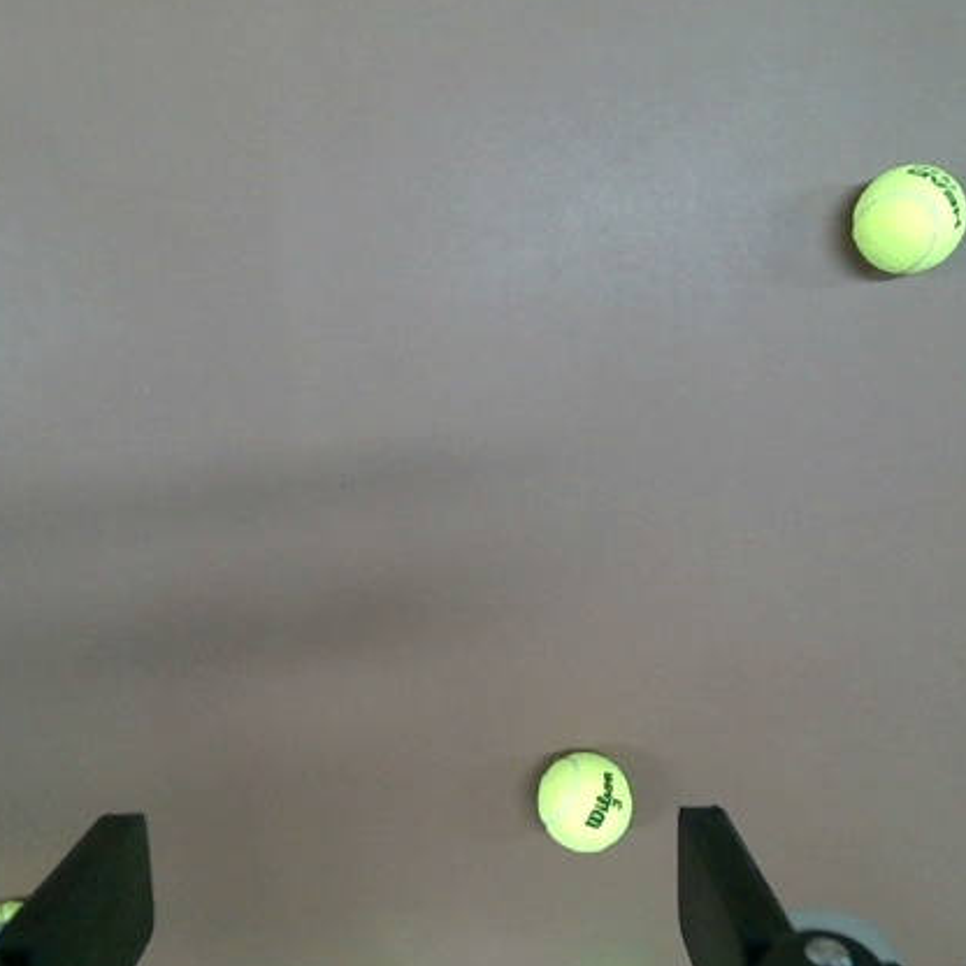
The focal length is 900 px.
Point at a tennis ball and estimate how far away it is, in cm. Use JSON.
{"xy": [911, 219], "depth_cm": 54.6}
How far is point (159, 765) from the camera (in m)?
0.691
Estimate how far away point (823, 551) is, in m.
0.647
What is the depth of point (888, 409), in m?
0.625
